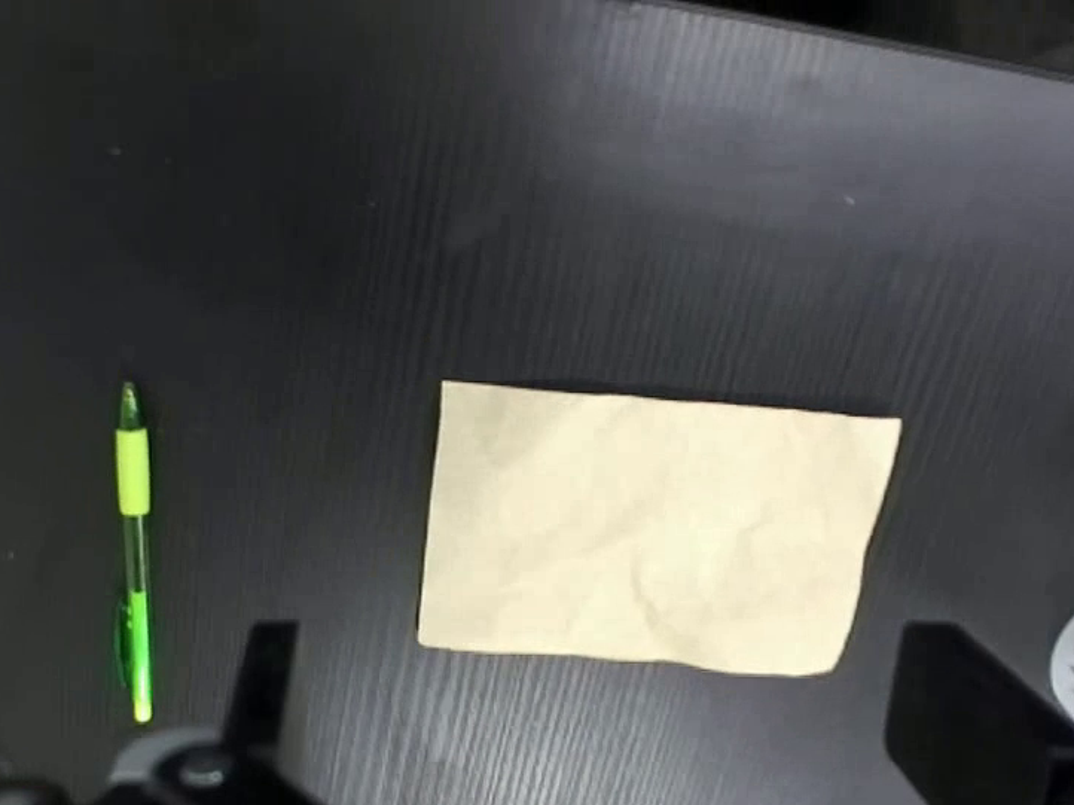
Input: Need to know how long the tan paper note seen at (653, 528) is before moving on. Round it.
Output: I'd say 17 cm.
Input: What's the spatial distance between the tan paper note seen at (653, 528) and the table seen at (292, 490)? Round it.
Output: Around 14 cm, point to point.
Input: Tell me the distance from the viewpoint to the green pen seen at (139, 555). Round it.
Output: Depth: 42 cm.
